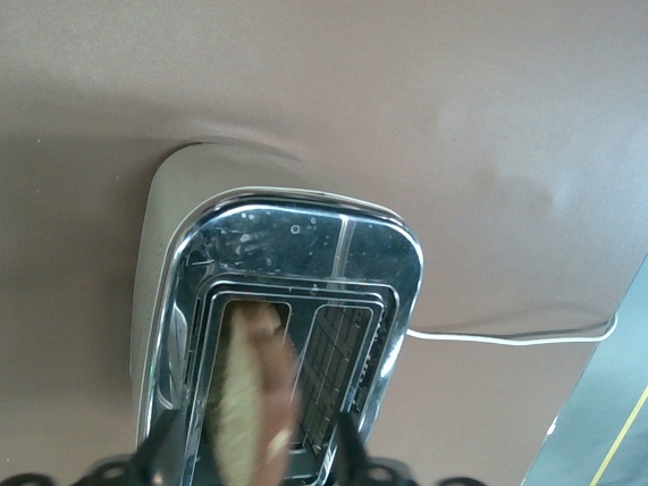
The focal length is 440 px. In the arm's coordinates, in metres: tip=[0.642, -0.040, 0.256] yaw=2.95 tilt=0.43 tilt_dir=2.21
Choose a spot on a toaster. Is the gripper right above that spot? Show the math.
Toaster: pixel (367, 260)
Going straight down, the gripper lands at: (220, 330)
Offset right in the image ~ 0.083 m
Offset up in the image ~ 0.031 m
Image right, in the arm's axes = (cos(yaw), sin(yaw)) = (cos(2.95), sin(2.95)) = (-0.982, 0.190)
Image up, in the arm's axes = (-sin(yaw), cos(yaw)) = (-0.190, -0.982)
Move = offset right * image right + offset up * image up = 0.083 * (-0.982, 0.190) + 0.031 * (-0.190, -0.982) = (-0.087, -0.015) m
Target = tip + move = (0.642, -0.040) + (-0.087, -0.015) = (0.555, -0.055) m
Distance to move = sqrt((-0.087)**2 + (-0.015)**2) = 0.088 m
Lined up (within 0.02 m)? 0.088 >= 0.02, so no
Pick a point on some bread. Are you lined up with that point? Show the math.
Bread: pixel (249, 397)
Going straight down, the gripper lands at: (220, 330)
Offset right in the image ~ 0.009 m
Offset up in the image ~ -0.032 m
Image right, in the arm's axes = (cos(yaw), sin(yaw)) = (cos(2.95), sin(2.95)) = (-0.982, 0.190)
Image up, in the arm's axes = (-sin(yaw), cos(yaw)) = (-0.190, -0.982)
Move = offset right * image right + offset up * image up = 0.009 * (-0.982, 0.190) + (-0.032) * (-0.190, -0.982) = (-0.003, 0.033) m
Target = tip + move = (0.642, -0.040) + (-0.003, 0.033) = (0.639, -0.007) m
Distance to move = sqrt((-0.003)**2 + 0.033**2) = 0.033 m
Lined up (within 0.02 m)? 0.033 >= 0.02, so no
